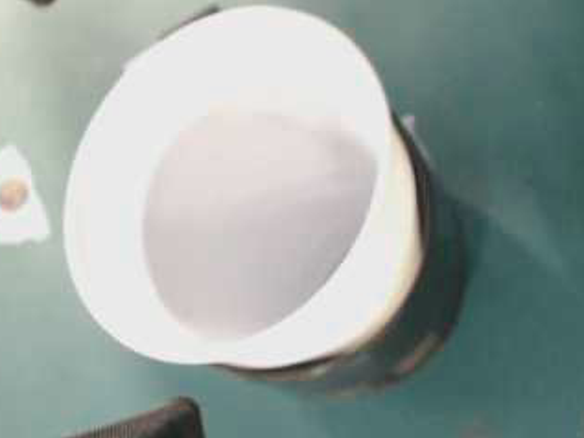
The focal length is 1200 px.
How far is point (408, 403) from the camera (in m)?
0.333
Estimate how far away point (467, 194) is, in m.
0.337
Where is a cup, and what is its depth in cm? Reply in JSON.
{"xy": [256, 225], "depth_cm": 30.0}
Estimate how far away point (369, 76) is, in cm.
24.4
